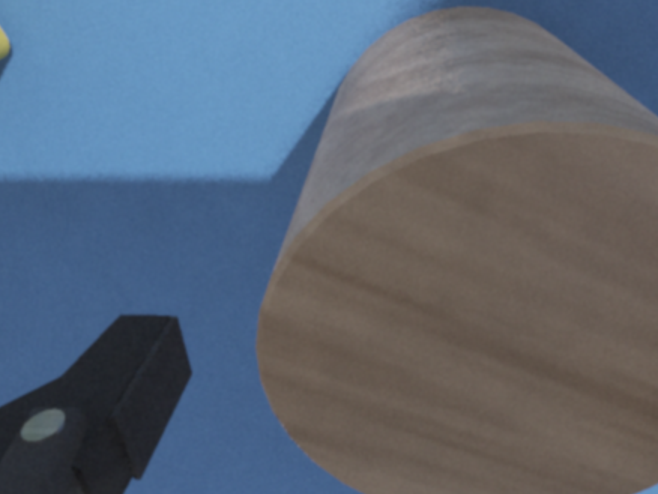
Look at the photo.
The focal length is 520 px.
Where along the depth axis is pixel 244,213, counting from the camera? Say it as you would aloud.
One hundred nineteen millimetres.

Where along the depth axis is pixel 14,262, counting from the camera? Say it as you would aloud.
One hundred thirty-four millimetres.

Where along the depth axis is the cylinder at 514,283, counting from the camera? Say it as you would aloud.
Forty-six millimetres.

Where along the depth axis is pixel 442,3, counting from the camera? Say it as you would aloud.
Eighty-eight millimetres.

Where along the depth axis is pixel 44,77, counting from the camera? Say it as you would aloud.
One hundred seven millimetres.

Where along the depth axis is pixel 65,320, counting from the camera? Say it as you would aloud.
One hundred forty-three millimetres.

What's the depth to pixel 259,84? Say it as you would aloud.
One hundred two millimetres.

Pixel 53,289 is less than 300 millimetres from camera, true? Write 1 for yes and 0 for no.
1

